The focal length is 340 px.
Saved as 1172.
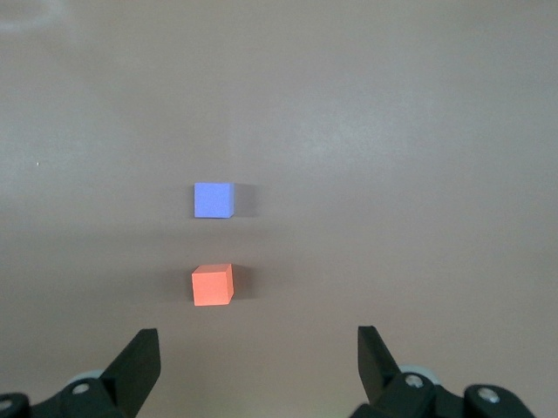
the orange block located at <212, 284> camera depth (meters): 0.601
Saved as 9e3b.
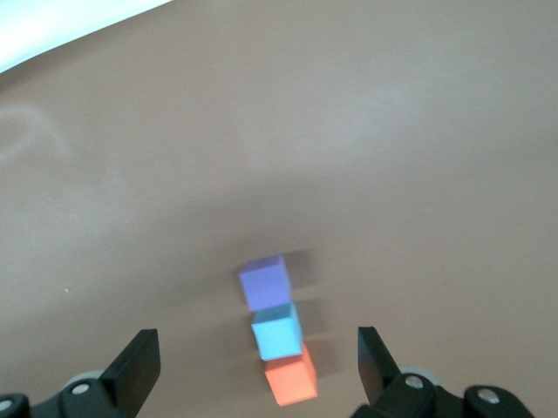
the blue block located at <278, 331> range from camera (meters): 0.314
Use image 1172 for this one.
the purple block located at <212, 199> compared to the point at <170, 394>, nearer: purple block located at <212, 199>
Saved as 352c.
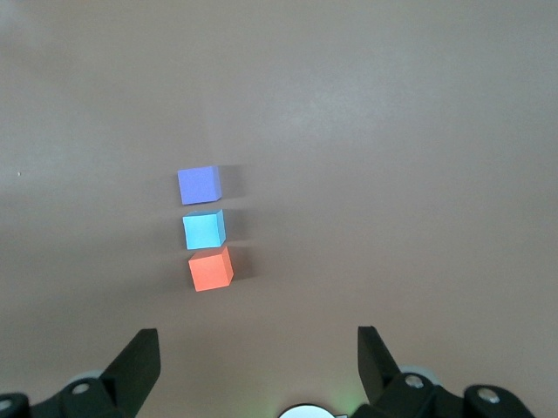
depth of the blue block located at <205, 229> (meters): 0.594
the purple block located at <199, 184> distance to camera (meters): 0.585
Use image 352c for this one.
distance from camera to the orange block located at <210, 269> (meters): 0.606
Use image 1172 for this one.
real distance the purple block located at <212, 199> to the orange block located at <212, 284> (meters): 0.152
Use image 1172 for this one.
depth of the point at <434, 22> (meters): 0.603
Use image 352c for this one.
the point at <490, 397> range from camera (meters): 0.093
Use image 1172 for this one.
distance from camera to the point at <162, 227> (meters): 0.656
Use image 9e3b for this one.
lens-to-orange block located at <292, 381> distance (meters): 0.514
